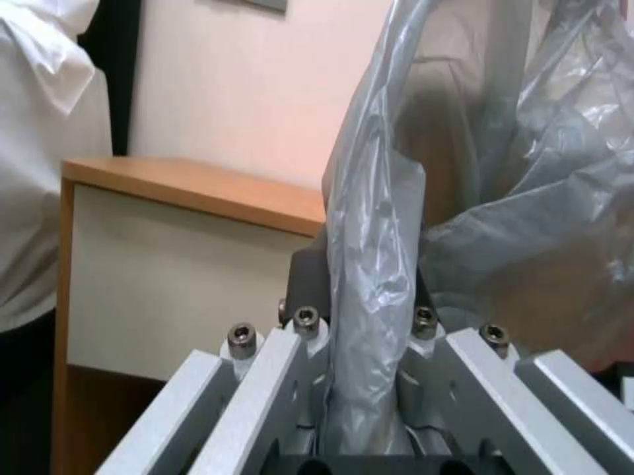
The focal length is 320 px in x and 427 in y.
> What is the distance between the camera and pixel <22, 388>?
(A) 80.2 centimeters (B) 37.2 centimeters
B
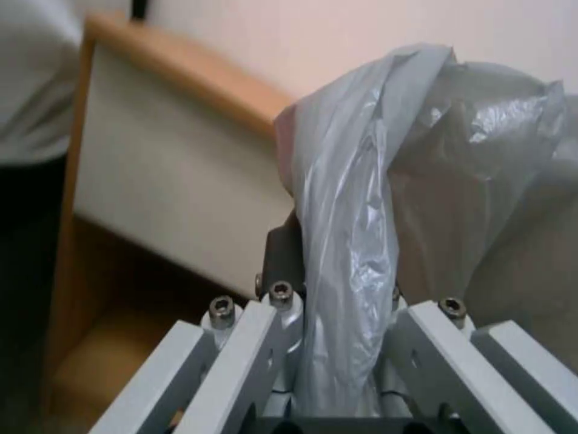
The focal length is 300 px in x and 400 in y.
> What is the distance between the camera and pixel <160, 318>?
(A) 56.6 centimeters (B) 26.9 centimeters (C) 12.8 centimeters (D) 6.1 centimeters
A
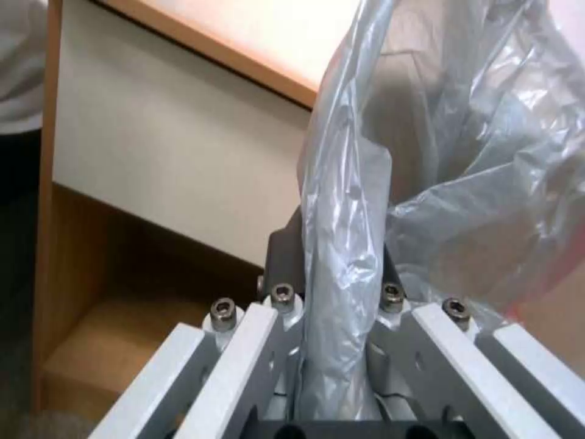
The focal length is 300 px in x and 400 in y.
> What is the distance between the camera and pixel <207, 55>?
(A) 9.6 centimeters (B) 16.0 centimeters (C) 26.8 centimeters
C
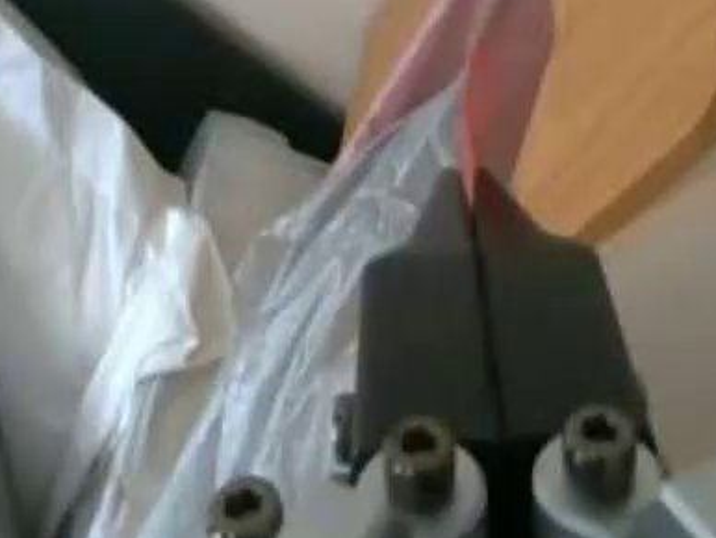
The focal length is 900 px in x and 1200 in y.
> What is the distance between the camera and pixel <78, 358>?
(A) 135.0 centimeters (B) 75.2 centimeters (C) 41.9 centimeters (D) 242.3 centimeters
B
